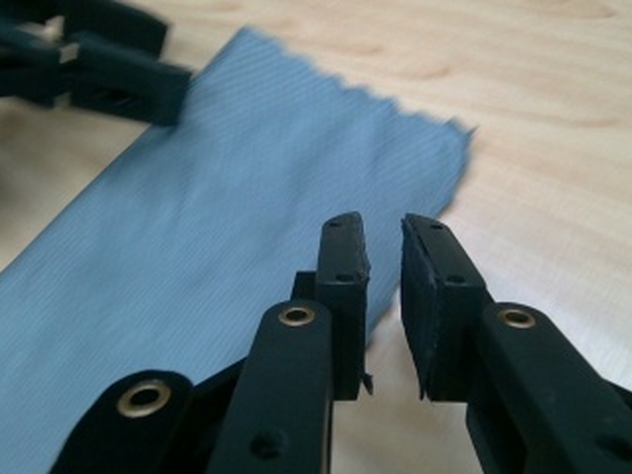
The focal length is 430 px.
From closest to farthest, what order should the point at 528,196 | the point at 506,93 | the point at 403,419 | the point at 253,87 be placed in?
the point at 403,419
the point at 528,196
the point at 506,93
the point at 253,87

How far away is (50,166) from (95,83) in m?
0.057

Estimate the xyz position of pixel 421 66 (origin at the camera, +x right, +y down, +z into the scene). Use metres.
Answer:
(0.044, -0.072, 0.177)

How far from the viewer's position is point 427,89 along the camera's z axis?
0.555 feet

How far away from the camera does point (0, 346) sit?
0.141 meters

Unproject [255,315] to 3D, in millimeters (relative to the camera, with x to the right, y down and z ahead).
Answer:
(-18, 24, 132)

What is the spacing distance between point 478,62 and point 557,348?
147 mm

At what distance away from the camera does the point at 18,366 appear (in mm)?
137

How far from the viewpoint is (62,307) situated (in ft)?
0.471

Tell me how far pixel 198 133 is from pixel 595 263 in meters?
0.151

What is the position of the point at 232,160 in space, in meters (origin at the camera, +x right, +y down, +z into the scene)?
(-0.032, -0.029, 0.168)

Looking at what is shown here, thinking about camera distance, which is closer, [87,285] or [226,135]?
[87,285]

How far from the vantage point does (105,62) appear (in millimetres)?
144

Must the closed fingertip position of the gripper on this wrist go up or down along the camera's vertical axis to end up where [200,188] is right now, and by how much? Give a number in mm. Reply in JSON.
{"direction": "up", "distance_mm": 25}

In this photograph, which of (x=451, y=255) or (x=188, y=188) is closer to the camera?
(x=451, y=255)

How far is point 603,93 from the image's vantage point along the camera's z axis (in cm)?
15.2

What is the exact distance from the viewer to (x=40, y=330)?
0.463 feet

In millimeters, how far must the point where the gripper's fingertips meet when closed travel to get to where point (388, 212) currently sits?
36

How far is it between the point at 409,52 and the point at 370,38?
2.1 centimetres

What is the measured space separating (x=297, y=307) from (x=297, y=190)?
89 mm

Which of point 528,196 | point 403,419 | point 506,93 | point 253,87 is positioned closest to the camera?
point 403,419

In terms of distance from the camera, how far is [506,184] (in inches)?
5.53

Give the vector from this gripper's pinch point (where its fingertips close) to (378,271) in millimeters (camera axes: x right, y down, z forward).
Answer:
(2, 4, 16)

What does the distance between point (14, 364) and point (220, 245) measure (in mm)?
70

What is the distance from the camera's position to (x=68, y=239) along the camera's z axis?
0.154 meters

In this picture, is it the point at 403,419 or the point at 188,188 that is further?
the point at 188,188

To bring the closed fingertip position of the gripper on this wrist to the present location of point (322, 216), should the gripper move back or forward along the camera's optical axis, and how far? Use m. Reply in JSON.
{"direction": "forward", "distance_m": 0.036}
